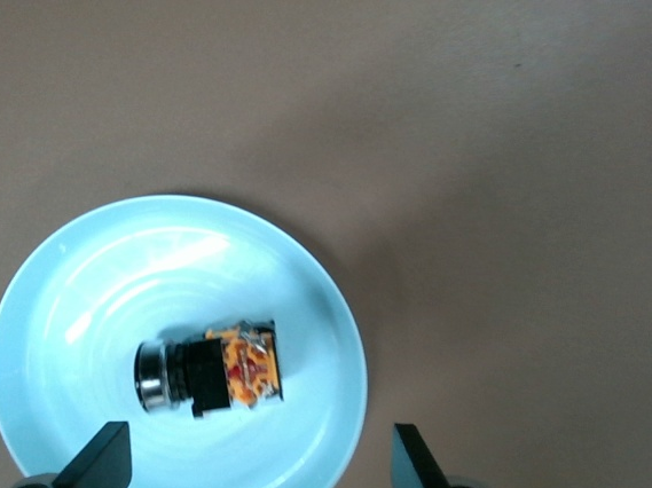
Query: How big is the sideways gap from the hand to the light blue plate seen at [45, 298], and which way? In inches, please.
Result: left 4.3
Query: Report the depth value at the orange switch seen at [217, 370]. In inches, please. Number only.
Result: 8.0
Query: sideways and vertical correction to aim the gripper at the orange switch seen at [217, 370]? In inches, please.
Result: left 0.9, then up 0.7
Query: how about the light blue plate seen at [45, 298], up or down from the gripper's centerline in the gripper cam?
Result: up
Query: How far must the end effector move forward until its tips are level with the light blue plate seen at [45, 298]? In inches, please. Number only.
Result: 2.3
